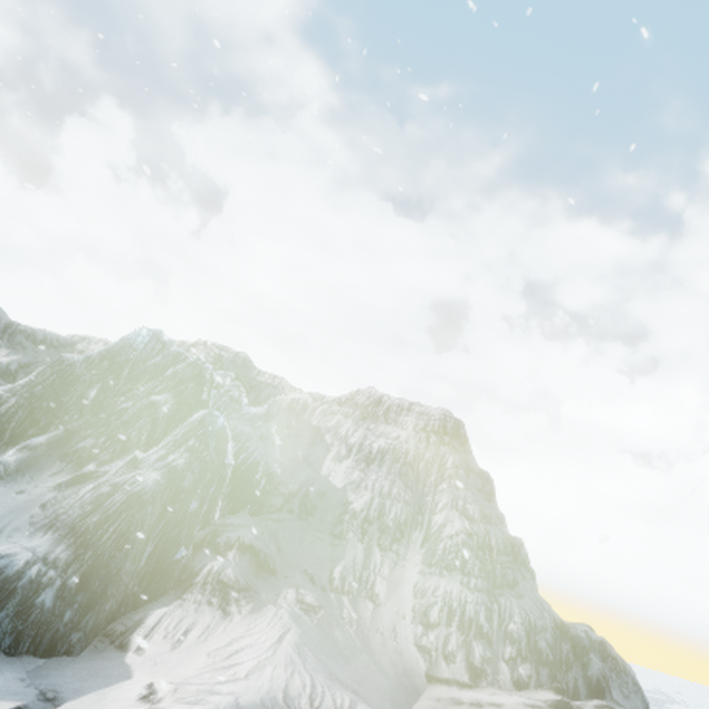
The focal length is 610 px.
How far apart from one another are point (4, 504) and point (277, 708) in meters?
5.36

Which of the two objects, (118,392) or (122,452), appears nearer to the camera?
(122,452)

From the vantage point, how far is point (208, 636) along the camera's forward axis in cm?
806

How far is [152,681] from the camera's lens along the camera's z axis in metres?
6.94

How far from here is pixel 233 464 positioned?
440 inches

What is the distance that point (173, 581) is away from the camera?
29.5ft

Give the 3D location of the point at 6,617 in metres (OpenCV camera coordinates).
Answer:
(-4.30, 3.30, 7.35)

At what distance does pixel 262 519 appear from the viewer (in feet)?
36.2

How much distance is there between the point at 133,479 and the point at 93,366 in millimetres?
3789

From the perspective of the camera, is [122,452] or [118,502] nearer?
[118,502]

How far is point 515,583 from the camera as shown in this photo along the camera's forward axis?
11.2 meters

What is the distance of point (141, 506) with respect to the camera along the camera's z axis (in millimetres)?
9278

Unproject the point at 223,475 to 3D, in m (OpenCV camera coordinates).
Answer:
(-2.33, 2.24, 10.85)

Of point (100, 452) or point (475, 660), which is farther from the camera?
point (100, 452)

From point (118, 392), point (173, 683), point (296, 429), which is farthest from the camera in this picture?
point (296, 429)

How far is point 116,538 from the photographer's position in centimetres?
880

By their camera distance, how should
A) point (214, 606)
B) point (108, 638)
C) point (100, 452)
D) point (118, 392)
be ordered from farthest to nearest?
point (118, 392) > point (100, 452) > point (214, 606) > point (108, 638)

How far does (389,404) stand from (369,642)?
6.37 meters

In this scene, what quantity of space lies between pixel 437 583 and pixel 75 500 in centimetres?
620

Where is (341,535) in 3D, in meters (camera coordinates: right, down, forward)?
(-0.25, 3.47, 11.21)

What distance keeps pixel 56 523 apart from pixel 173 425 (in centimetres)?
338

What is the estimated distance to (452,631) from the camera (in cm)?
976

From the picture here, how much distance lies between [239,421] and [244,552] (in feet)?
12.6
